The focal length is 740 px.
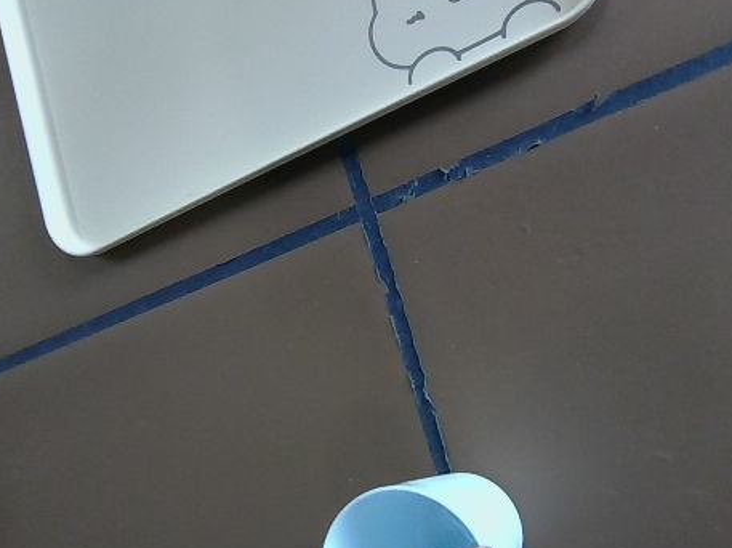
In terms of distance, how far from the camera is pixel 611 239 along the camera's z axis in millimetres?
345

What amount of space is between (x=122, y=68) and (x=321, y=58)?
0.148 m

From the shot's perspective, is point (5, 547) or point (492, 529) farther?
point (5, 547)

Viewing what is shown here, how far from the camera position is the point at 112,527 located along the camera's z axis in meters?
0.478

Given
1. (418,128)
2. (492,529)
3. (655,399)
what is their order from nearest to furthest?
(492,529), (655,399), (418,128)

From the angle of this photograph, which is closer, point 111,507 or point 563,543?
point 563,543

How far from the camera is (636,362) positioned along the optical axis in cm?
33.7

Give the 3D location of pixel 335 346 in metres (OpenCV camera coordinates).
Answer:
(-0.017, 0.040, 0.410)

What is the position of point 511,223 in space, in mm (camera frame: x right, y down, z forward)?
(73, -25, 367)

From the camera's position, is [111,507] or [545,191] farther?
[111,507]

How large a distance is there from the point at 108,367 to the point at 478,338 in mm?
251

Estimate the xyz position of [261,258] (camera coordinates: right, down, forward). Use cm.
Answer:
(-6.0, -0.9, 43.5)

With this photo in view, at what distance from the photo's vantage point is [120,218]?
48.2 cm

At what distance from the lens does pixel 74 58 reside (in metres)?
0.508

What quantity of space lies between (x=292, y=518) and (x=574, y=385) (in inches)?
7.01

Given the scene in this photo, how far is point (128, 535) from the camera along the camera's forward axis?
1.548ft

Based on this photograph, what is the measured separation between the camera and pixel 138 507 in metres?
0.469

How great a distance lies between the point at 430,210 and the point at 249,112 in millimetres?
129

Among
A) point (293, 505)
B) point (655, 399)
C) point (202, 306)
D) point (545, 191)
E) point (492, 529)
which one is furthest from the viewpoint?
point (202, 306)

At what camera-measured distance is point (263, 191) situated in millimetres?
436

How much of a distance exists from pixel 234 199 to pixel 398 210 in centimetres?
10.7

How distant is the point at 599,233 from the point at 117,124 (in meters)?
0.313

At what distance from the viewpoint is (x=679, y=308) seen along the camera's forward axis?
330mm
